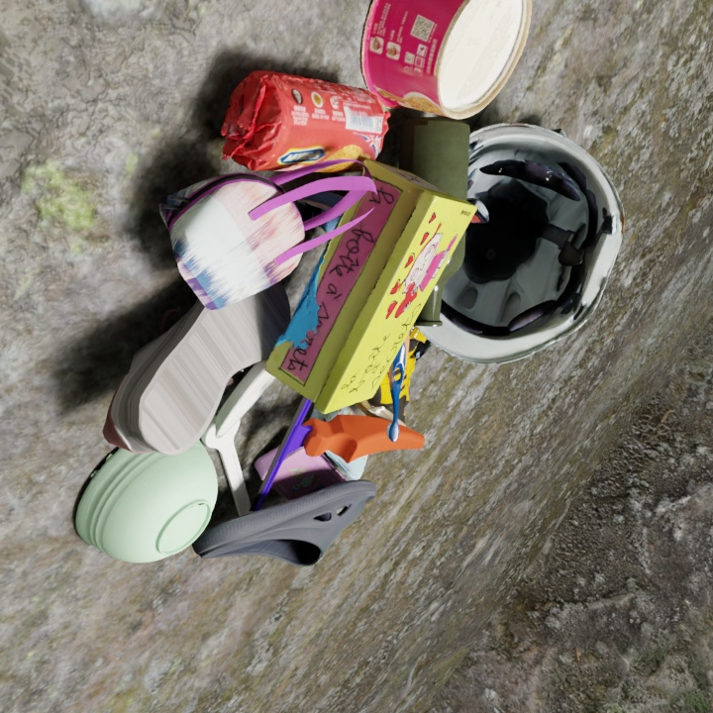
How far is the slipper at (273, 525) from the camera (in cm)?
110.0
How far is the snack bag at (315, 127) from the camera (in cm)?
75.9
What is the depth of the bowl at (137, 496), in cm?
91.1
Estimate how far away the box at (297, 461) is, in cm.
117.6
